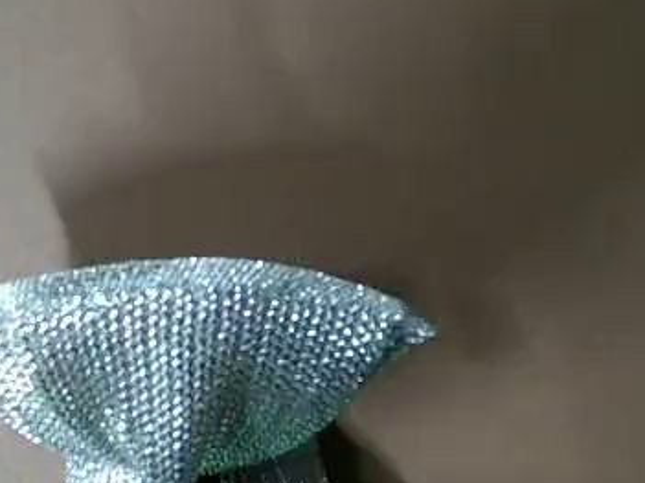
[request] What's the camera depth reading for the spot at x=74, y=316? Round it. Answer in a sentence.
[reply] That's 5 inches.
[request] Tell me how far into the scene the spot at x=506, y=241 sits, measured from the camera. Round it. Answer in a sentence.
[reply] I'd say 6 inches.
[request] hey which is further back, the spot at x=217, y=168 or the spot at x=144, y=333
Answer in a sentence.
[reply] I think the spot at x=217, y=168.
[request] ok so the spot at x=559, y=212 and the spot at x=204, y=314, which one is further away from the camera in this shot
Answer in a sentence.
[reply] I think the spot at x=559, y=212.
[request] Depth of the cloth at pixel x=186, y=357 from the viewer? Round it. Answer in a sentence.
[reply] The depth is 5 inches.
